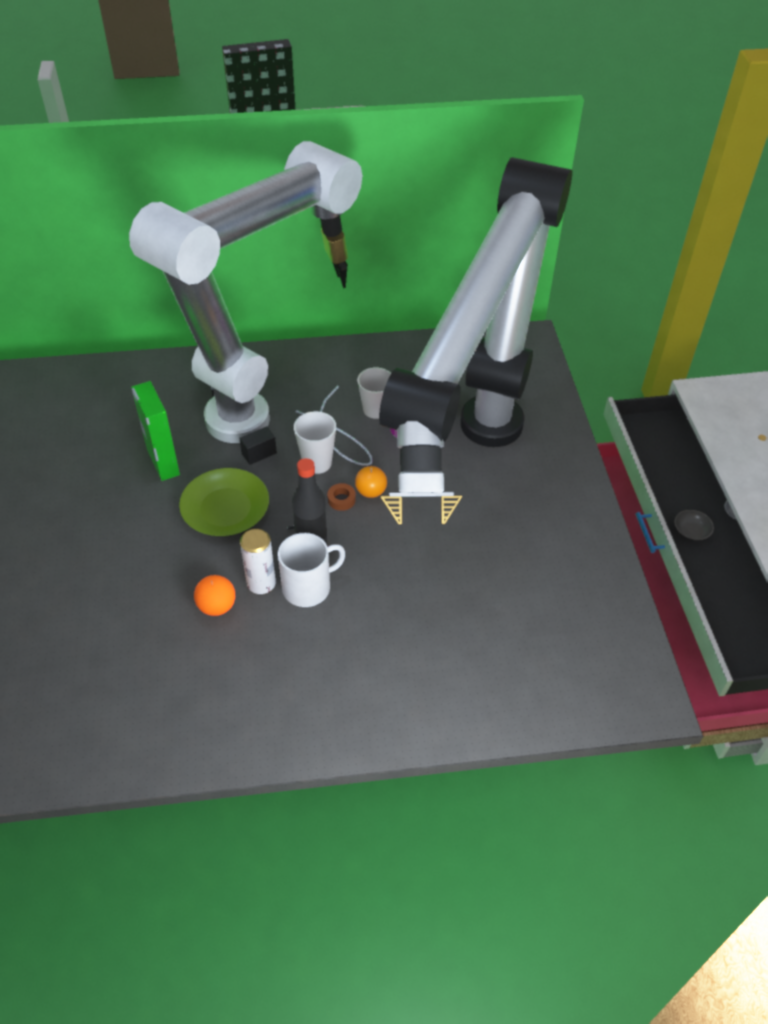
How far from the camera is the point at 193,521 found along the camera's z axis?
6.208 ft

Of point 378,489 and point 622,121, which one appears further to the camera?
point 622,121

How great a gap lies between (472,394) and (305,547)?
591 millimetres

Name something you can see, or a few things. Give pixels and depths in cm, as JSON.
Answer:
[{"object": "bottle", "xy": [309, 502], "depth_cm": 174.3}, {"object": "can", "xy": [258, 561], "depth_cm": 172.3}]

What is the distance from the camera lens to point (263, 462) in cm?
201.4

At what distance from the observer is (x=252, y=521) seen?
1892 mm

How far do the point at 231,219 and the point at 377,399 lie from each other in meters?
0.506

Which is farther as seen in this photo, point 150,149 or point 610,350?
point 610,350

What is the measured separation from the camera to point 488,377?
6.322ft

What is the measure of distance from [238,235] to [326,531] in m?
0.557

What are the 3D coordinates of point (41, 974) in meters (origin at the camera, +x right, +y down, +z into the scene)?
(-0.706, 0.953, 2.015)

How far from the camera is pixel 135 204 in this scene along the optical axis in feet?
6.664

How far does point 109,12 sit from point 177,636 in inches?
137.77

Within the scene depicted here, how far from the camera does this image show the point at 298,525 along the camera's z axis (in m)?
1.794

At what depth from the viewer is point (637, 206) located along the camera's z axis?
12.534 ft

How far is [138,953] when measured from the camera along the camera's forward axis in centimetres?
204.3

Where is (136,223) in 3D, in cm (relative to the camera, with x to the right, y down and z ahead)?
(-41.5, -48.4, 164.0)

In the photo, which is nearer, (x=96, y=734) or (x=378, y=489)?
(x=96, y=734)
